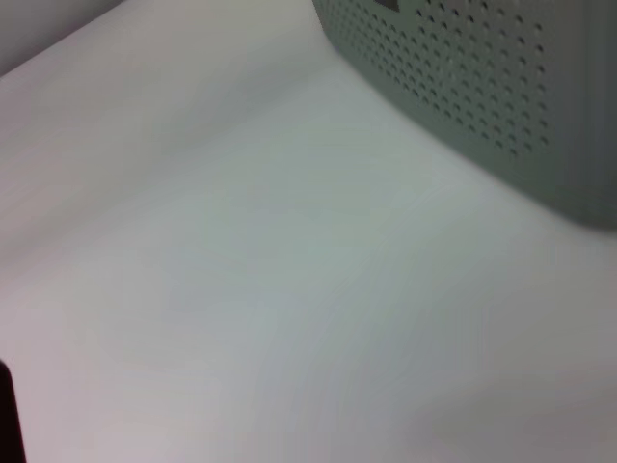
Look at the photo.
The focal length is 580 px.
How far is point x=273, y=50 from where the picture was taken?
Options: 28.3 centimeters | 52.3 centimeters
52.3 centimeters
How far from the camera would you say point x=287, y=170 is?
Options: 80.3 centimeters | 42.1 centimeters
42.1 centimeters
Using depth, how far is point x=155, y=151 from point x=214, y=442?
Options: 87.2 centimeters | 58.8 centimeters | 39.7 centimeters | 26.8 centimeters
26.8 centimeters
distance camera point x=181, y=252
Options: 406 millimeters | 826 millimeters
406 millimeters
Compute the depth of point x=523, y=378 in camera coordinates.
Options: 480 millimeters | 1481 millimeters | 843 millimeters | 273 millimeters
273 millimeters
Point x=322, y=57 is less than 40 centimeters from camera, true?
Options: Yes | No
No
